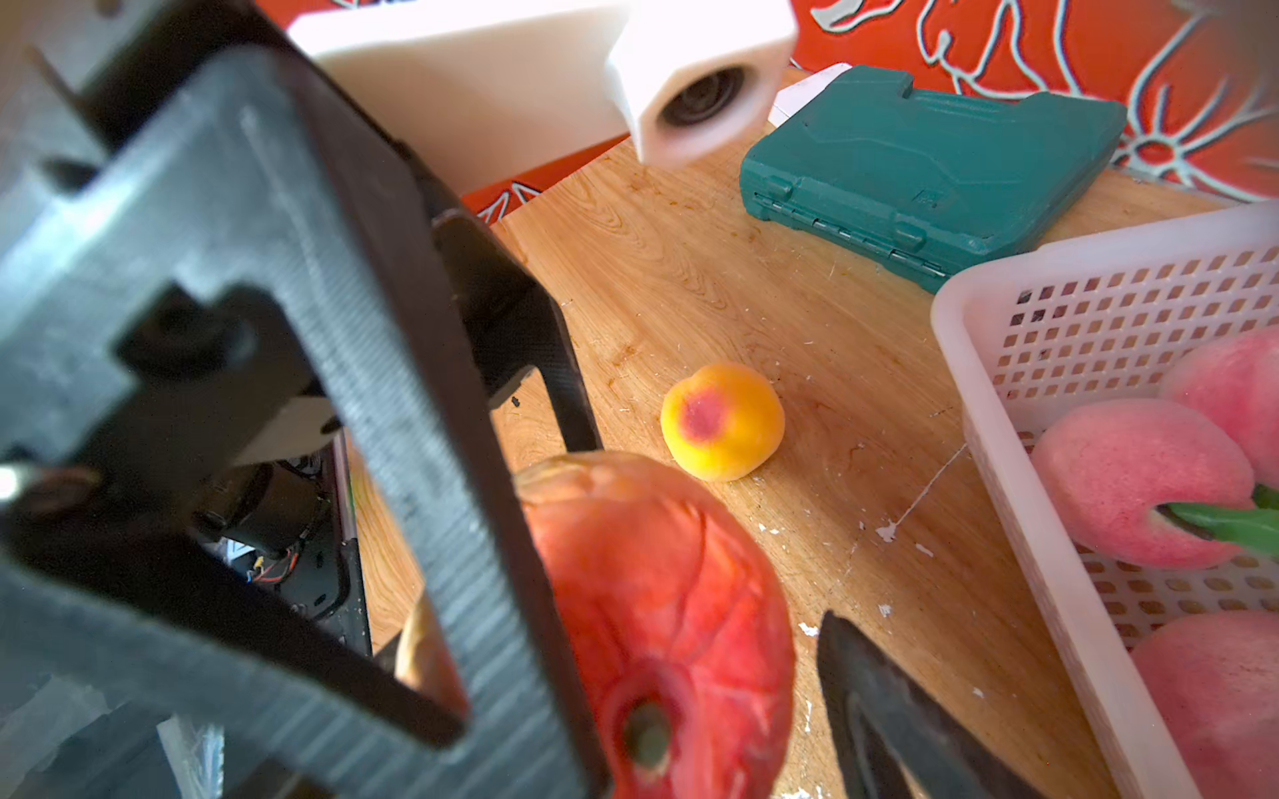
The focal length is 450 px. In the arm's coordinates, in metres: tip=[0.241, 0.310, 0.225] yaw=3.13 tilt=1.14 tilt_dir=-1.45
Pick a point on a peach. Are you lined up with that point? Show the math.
Peach: pixel (721, 409)
Where the gripper would land if it went straight down: (629, 645)
Offset right in the image ≈ 0.024 m
Offset up in the image ≈ 0.144 m
Image right, in the arm's axes = (cos(yaw), sin(yaw)) = (cos(3.13), sin(3.13)) = (-1.000, 0.012)
Image up, in the arm's axes = (-sin(yaw), cos(yaw)) = (-0.012, -1.000)
Move = offset right × image right + offset up × image up = 0.024 × (-1.000, 0.012) + 0.144 × (-0.012, -1.000) = (-0.026, -0.144) m
Target = tip + move = (0.241, 0.310) + (-0.026, -0.144) = (0.215, 0.166) m
Length of the move = √((-0.026)² + (-0.144)²) = 0.146 m
Lined up (within 0.02 m)? 0.146 ≥ 0.02, so no
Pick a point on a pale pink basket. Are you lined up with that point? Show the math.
Pale pink basket: pixel (1063, 325)
Where the gripper would land if it went straight down: (629, 645)
Offset right in the image ≈ 0.218 m
Offset up in the image ≈ 0.167 m
Image right, in the arm's axes = (cos(yaw), sin(yaw)) = (cos(3.13), sin(3.13)) = (-1.000, 0.012)
Image up, in the arm's axes = (-sin(yaw), cos(yaw)) = (-0.012, -1.000)
Move = offset right × image right + offset up × image up = 0.218 × (-1.000, 0.012) + 0.167 × (-0.012, -1.000) = (-0.220, -0.164) m
Target = tip + move = (0.241, 0.310) + (-0.220, -0.164) = (0.021, 0.146) m
Length of the move = √((-0.220)² + (-0.164)²) = 0.274 m
Lined up (within 0.02 m)? 0.274 ≥ 0.02, so no
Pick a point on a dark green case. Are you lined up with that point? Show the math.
Dark green case: pixel (934, 181)
Where the gripper would land if it went straight down: (629, 645)
Offset right in the image ≈ 0.214 m
Offset up in the image ≈ 0.329 m
Image right, in the arm's axes = (cos(yaw), sin(yaw)) = (cos(3.13), sin(3.13)) = (-1.000, 0.012)
Image up, in the arm's axes = (-sin(yaw), cos(yaw)) = (-0.012, -1.000)
Move = offset right × image right + offset up × image up = 0.214 × (-1.000, 0.012) + 0.329 × (-0.012, -1.000) = (-0.218, -0.326) m
Target = tip + move = (0.241, 0.310) + (-0.218, -0.326) = (0.023, -0.016) m
Length of the move = √((-0.218)² + (-0.326)²) = 0.392 m
Lined up (within 0.02 m)? 0.392 ≥ 0.02, so no
